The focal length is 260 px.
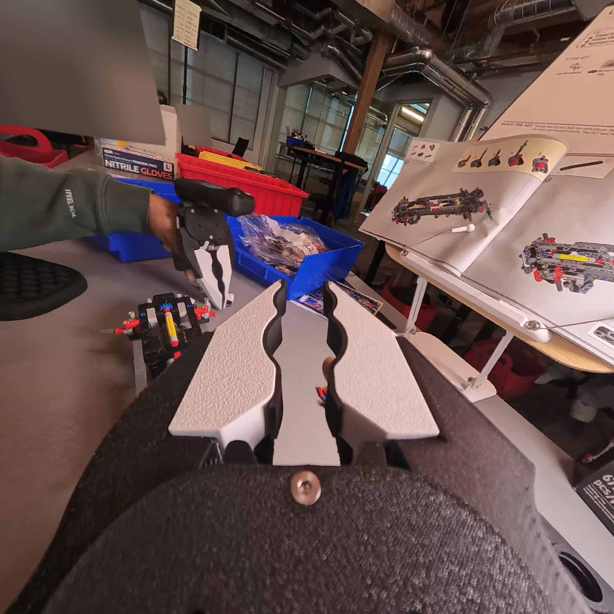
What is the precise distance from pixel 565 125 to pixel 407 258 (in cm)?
24.7

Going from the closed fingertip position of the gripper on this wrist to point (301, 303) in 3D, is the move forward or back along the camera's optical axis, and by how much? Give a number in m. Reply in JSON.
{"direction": "forward", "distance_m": 0.366}

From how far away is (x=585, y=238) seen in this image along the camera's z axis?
0.27m

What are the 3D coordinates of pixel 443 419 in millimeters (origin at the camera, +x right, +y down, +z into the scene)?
(35, 29, 66)

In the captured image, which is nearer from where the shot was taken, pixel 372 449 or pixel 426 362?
pixel 372 449

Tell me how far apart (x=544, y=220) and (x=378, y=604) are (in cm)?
39.9

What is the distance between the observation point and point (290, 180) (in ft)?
15.98

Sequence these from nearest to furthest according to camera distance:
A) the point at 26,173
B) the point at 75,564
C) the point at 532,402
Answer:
the point at 75,564 < the point at 26,173 < the point at 532,402

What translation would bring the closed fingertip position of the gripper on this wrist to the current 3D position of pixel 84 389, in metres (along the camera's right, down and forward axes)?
(-0.218, 0.095, 0.099)

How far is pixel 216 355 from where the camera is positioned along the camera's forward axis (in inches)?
3.33

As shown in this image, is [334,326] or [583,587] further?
[583,587]

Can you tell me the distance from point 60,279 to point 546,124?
68.8cm

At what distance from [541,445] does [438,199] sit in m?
0.39

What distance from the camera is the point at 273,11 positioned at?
13.742ft

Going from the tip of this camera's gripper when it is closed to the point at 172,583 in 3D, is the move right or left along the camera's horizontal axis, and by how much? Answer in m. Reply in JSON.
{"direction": "left", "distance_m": 0.020}

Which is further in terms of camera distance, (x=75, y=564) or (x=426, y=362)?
(x=426, y=362)

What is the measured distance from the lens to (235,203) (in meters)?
0.31

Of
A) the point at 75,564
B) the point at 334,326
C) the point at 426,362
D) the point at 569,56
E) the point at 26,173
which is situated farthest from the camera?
the point at 569,56

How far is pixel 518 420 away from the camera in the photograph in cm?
39.3

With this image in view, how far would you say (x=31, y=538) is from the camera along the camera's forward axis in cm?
16.2

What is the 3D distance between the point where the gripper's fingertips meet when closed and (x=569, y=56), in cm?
55.8

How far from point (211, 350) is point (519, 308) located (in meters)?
0.33

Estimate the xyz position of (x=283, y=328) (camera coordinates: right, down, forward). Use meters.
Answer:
(-0.039, 0.036, 0.430)

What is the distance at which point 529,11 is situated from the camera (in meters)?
2.44

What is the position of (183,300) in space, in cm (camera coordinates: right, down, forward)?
(-15.2, -0.8, 31.6)

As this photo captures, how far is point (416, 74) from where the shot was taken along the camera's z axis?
14.875ft

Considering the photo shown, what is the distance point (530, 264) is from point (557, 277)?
0.093ft
